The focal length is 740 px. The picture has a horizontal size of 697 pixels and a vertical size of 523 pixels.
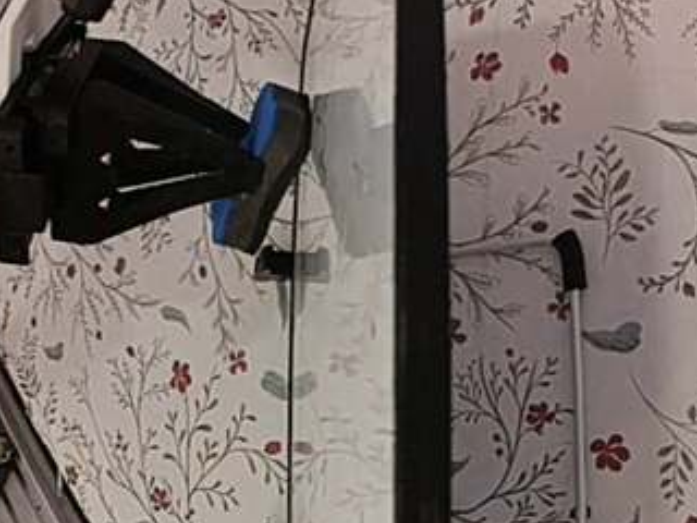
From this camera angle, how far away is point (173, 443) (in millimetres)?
430

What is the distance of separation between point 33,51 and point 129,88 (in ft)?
0.15

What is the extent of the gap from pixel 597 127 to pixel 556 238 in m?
0.06

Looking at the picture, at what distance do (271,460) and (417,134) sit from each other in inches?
13.10

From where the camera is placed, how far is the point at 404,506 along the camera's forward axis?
73 millimetres

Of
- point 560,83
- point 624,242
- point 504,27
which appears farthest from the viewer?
point 504,27

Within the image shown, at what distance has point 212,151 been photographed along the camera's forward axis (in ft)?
0.94

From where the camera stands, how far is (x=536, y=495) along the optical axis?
308 millimetres

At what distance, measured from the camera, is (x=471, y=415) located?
333 mm

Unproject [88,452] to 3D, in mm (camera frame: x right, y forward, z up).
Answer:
(-178, 473, -127)

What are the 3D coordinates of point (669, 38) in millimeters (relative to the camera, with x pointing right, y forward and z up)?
(148, 313, 106)

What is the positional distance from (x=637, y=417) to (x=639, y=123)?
0.431ft

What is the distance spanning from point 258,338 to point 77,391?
167 mm

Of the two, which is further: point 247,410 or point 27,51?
point 247,410

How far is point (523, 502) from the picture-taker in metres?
0.31

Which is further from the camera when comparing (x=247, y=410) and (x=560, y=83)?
(x=247, y=410)

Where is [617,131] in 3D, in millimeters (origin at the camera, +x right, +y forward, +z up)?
(121, 320, 60)

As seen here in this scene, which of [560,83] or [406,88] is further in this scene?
[560,83]

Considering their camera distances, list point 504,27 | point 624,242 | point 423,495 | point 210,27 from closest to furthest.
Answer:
1. point 423,495
2. point 624,242
3. point 504,27
4. point 210,27

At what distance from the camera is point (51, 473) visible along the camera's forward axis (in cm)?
49.4

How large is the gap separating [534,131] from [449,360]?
0.29m

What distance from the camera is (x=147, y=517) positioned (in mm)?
432

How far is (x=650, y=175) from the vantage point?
1.011ft
